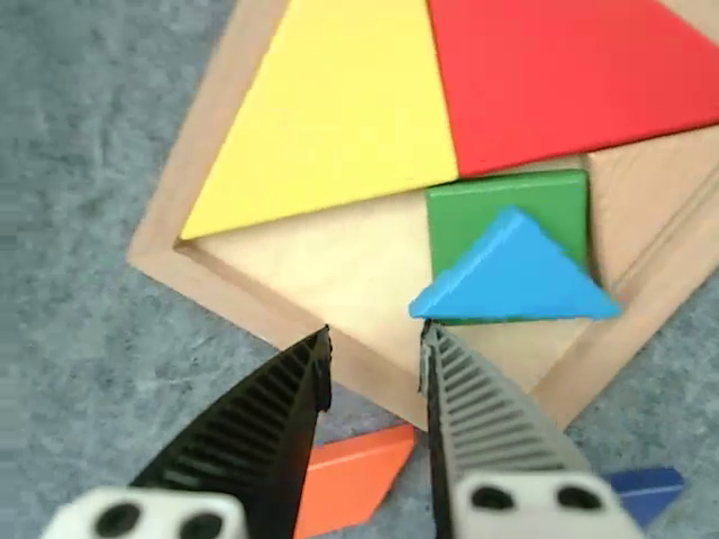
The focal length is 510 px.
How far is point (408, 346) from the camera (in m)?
0.139
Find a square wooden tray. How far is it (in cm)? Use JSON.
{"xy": [345, 268], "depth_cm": 13.3}
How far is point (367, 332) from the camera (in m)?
0.139
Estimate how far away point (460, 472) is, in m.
0.080
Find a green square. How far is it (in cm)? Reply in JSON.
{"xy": [463, 207], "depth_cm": 11.6}
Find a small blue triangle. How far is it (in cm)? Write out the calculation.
Position in the image: (515, 274)
Edge pixels: (514, 208), (514, 318)
Size in pixels = 318 − 208 = 110 px
True size ≈ 2.7 cm
Depth = focal length × true size / size in pixels = 510 × 2.7 / 110 = 12.5 cm
